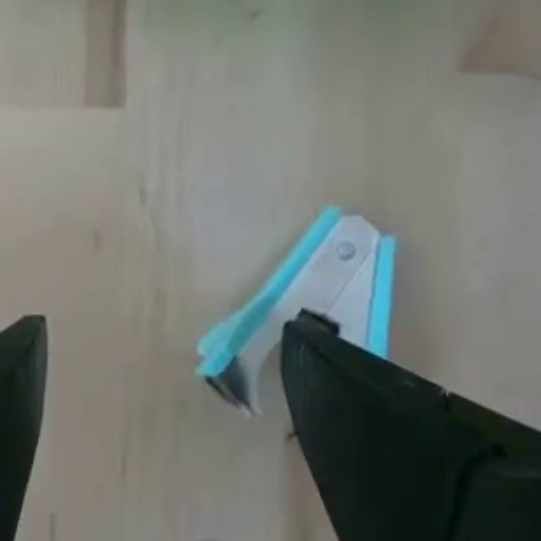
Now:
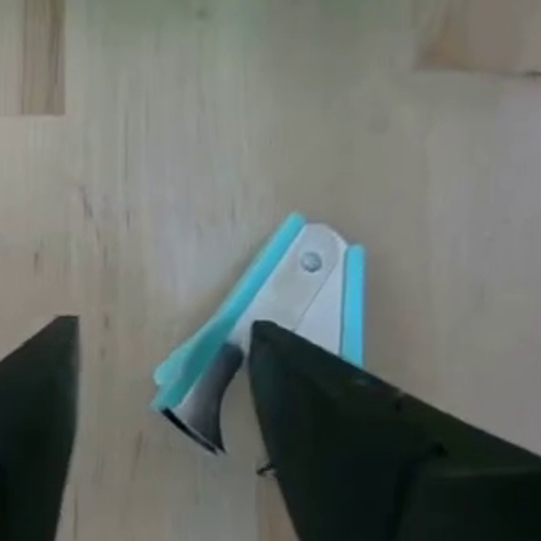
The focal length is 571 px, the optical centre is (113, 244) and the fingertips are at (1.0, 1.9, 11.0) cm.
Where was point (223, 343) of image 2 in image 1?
[262, 319]
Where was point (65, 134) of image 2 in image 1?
[125, 124]
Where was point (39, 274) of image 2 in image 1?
[99, 252]
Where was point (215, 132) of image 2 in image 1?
[257, 126]
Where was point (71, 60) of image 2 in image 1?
[131, 55]
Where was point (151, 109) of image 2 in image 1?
[199, 104]
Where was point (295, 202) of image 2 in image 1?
[332, 193]
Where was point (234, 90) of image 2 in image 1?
[277, 86]
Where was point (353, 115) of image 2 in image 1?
[390, 111]
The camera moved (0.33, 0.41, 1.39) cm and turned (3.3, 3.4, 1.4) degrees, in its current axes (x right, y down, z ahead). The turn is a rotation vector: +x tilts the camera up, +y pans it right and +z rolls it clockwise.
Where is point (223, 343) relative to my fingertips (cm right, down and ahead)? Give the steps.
Same point in image 1: (262, 319)
Lens distortion: small
Without the rotation = (262, 319) rotated by (-3.3, -3.4, -1.4) degrees = (230, 348)
Parallax in x = 230 - 223 = 7 px, too small to triangulate
Estimated depth ≈ 12.3 cm
Right of the camera = (x - centre x) · depth / focal length = (223 - 113) · 12.3 / 571 = 2.4 cm
Down from the camera = (y - centre y) · depth / focal length = (343 - 244) · 12.3 / 571 = 2.1 cm
Offset = (right, down, depth) - fingertips = (2.4, 2.1, 12.3) - (1.0, 1.9, 11.0) = (1.4, 0.2, 1.3) cm
Between the fingers? maybe
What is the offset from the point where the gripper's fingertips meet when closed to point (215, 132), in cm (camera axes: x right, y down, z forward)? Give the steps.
Same point in image 1: (257, 126)
Lens distortion: small
Without the rotation = (257, 126) rotated by (-3.3, -3.4, -1.4) degrees = (218, 158)
Parallax in y = 158 - 132 = 26 px
Pixels from centre = 158 - 244 = -86 px
Depth = (focal length · move down - pixels from centre · move ahead) / parallax = (571 · 0.41 - (-86) · 1.39) / 26 = (234.11 - (-119.54)) / 26 = 353.65 / 26 = 13.6 cm
Right of the camera = (x - centre x) · depth / focal length = (215 - 113) · 13.6 / 571 = 2.4 cm
Down from the camera = (y - centre y) · depth / focal length = (132 - 244) · 13.6 / 571 = -2.7 cm
Offset = (right, down, depth) - fingertips = (2.4, -2.7, 13.6) - (1.0, 1.9, 11.0) = (1.4, -4.6, 2.6) cm
Between the fingers? no
